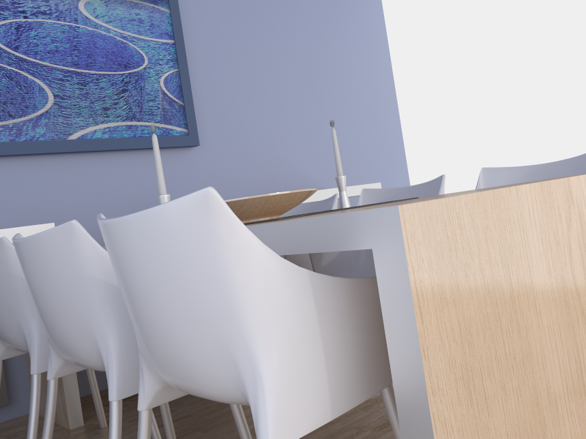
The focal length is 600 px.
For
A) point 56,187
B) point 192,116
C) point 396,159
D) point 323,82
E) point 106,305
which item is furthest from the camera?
point 396,159

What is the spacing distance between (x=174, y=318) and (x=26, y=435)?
5.93ft

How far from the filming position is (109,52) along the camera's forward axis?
3.11 m

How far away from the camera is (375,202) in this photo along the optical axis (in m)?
2.65

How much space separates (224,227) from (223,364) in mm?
237

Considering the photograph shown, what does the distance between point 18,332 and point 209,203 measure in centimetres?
125

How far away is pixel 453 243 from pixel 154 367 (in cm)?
63

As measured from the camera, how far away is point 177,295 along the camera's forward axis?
1015 millimetres

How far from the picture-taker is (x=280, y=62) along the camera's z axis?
3.98m

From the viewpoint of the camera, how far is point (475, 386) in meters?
1.06

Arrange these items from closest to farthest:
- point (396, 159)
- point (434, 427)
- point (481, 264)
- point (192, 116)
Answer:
point (434, 427) → point (481, 264) → point (192, 116) → point (396, 159)

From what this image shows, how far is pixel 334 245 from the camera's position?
109 centimetres

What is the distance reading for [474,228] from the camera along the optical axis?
43.5 inches

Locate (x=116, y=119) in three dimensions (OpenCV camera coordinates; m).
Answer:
(-0.92, -0.52, 3.11)

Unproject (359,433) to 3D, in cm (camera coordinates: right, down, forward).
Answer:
(21, 69, 196)

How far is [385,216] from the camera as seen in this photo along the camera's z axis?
100 centimetres

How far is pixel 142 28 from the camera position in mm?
3253

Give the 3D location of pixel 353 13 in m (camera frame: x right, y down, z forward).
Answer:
(0.45, -1.53, 4.50)

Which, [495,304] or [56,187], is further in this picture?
[56,187]

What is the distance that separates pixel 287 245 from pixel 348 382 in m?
0.28

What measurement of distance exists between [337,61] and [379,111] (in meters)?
0.53

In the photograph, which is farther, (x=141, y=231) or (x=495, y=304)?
(x=495, y=304)
